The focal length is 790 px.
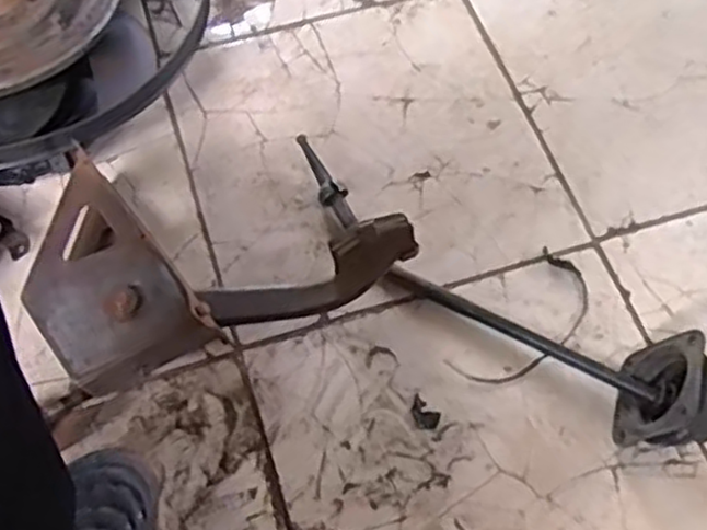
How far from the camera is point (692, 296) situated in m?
0.84

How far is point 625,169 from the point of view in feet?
2.92

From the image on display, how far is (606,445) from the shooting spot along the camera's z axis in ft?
2.51

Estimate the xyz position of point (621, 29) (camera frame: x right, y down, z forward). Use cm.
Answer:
(33.2, -29.2, 98.0)

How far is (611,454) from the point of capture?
76.2cm

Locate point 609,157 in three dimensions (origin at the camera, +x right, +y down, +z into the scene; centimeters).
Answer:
(29.0, -12.2, 89.9)

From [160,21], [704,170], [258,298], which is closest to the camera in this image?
[258,298]

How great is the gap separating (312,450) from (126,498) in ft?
0.57

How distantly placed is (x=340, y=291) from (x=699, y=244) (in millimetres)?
403

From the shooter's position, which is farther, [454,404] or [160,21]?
[160,21]

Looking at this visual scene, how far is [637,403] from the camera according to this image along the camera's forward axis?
30.34 inches

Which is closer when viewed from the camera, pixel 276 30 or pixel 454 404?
pixel 454 404

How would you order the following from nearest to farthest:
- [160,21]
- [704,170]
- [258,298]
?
[258,298], [704,170], [160,21]

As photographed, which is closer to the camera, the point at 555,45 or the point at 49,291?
the point at 49,291

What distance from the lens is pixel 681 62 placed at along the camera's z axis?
0.95 meters

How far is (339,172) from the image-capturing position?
892 mm

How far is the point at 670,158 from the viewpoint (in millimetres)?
898

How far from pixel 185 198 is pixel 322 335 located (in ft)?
0.73

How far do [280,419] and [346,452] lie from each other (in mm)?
71

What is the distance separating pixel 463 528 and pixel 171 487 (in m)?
0.27

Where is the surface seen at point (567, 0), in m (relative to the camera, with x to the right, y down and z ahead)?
(0.270, -0.334, 0.998)

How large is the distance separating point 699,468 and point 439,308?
0.959ft

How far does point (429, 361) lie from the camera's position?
80.0cm
